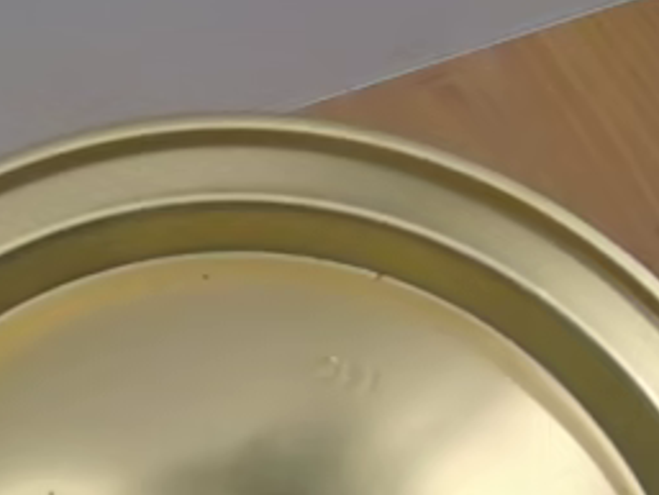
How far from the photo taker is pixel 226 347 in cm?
15.4

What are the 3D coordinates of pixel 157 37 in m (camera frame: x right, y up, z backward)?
(-0.059, 0.071, -0.351)

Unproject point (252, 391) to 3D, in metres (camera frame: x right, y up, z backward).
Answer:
(-0.012, -0.022, -0.152)

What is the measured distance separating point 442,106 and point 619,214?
83 mm

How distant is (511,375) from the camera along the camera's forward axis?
0.153 m

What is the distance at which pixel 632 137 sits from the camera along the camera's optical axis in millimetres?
409

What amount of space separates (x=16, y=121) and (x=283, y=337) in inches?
9.30

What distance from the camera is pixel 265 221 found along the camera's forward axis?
157 mm

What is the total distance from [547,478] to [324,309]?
0.141 ft

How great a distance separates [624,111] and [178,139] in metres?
0.296

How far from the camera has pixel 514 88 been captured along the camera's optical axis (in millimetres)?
421

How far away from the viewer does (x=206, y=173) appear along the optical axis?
6.18 inches

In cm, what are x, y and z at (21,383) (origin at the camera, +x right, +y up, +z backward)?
(-4.8, -2.1, -15.3)

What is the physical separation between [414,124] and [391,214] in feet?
0.857

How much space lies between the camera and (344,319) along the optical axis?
6.14 inches

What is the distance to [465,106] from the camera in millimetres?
416

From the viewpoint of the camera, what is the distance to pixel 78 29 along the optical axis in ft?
1.092
